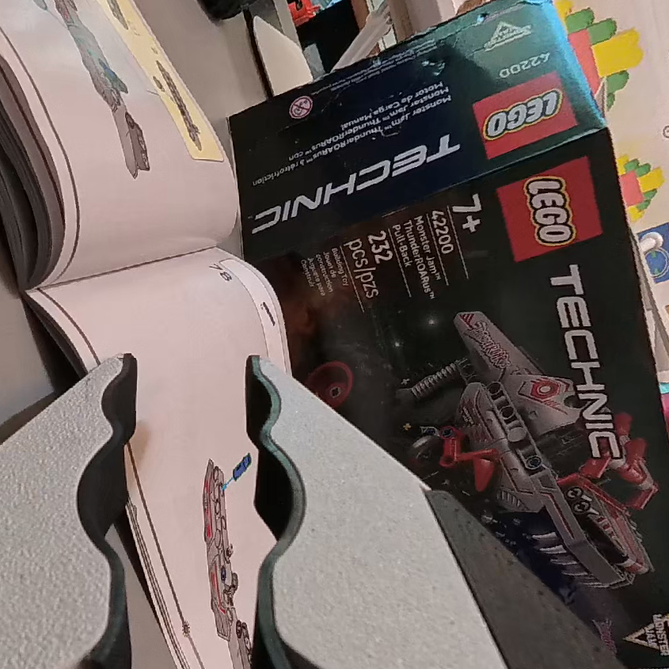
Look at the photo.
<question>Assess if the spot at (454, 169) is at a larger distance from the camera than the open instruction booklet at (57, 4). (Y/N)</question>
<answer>Y.</answer>
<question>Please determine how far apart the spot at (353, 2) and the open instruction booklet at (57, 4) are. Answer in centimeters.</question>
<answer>156.0 cm or so.</answer>
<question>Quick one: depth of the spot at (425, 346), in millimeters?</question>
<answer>Roughly 291 mm from the viewpoint.</answer>
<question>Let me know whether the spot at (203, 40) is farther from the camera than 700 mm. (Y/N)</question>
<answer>N.</answer>
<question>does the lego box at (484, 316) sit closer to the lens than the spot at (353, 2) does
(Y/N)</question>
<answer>Y.</answer>
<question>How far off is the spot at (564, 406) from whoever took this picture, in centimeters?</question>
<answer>Around 29.5 cm.</answer>
